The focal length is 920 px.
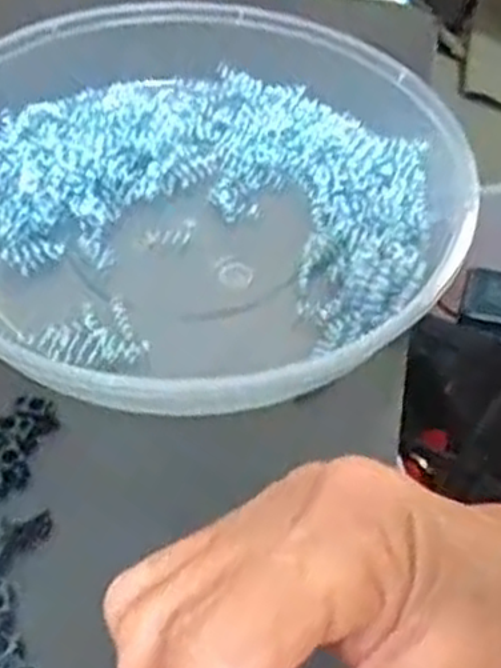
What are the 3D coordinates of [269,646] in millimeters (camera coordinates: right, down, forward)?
(4, 58, 168)

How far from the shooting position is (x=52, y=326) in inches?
14.27

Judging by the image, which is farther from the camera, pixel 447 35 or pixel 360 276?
pixel 447 35

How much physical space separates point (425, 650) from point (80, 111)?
33.7 cm

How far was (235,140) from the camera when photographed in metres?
0.439

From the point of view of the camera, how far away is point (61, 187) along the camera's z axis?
0.411 m

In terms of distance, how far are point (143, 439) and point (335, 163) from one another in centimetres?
15.4

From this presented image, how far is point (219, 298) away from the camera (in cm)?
38.1

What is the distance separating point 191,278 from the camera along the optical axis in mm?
389

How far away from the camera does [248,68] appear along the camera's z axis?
0.476 m

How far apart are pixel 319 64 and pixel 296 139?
48 millimetres

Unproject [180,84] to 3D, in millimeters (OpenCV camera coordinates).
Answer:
(-34, -121, 465)

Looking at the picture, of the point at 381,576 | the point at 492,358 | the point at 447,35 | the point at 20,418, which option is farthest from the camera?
the point at 447,35

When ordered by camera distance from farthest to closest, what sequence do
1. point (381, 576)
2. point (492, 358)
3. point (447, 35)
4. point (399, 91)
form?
point (447, 35), point (492, 358), point (399, 91), point (381, 576)

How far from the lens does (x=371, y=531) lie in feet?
0.570

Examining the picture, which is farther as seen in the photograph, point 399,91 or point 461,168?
point 399,91

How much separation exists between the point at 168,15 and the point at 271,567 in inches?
14.10

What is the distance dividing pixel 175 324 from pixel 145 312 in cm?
1.3

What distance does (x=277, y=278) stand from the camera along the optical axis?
38.6 cm

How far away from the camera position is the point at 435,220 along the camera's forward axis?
390mm

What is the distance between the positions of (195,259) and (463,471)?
7.73 inches

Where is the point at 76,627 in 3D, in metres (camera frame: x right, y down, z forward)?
(-0.063, 0.106, 0.329)

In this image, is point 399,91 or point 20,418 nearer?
point 20,418
